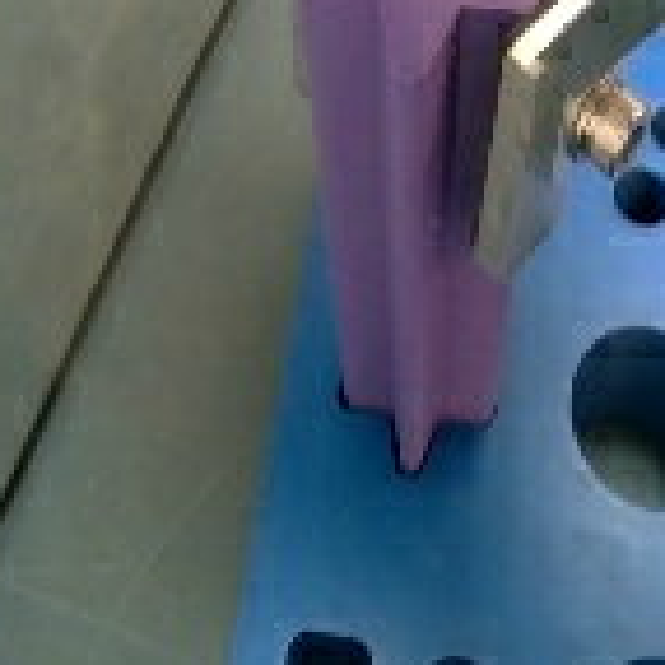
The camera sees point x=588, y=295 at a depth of 220 millimeters.
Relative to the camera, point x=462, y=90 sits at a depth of 127 millimeters.
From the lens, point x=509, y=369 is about 214 millimeters away.
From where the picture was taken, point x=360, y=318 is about 177 millimeters away.
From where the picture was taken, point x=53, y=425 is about 290 millimeters away.
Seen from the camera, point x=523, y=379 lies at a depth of 212 millimeters.
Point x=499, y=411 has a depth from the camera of 210 millimeters.
